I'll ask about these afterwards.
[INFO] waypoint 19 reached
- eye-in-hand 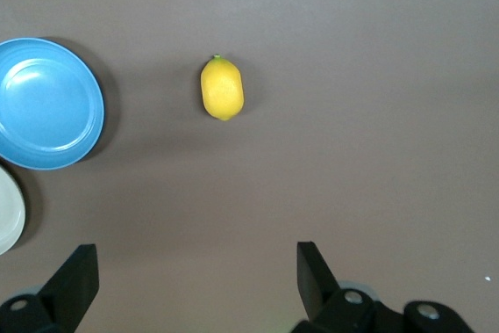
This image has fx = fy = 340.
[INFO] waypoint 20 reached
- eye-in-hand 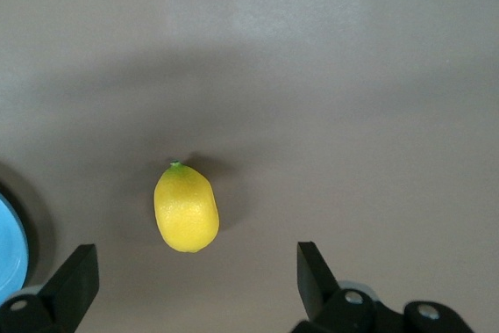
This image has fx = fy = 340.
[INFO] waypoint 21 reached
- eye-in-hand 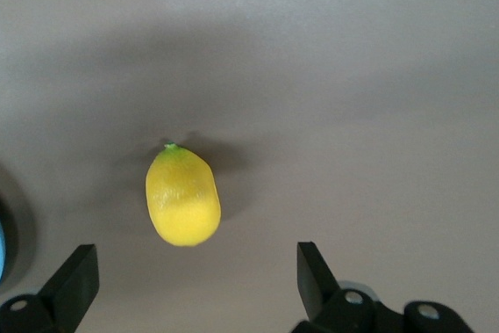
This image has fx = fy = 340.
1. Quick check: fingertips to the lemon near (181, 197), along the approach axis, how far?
102 mm.
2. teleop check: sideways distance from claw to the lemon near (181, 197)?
Left 18 mm.
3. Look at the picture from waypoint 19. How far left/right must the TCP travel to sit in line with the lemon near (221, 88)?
Right 16 mm.
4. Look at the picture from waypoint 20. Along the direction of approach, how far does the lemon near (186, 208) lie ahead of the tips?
145 mm.
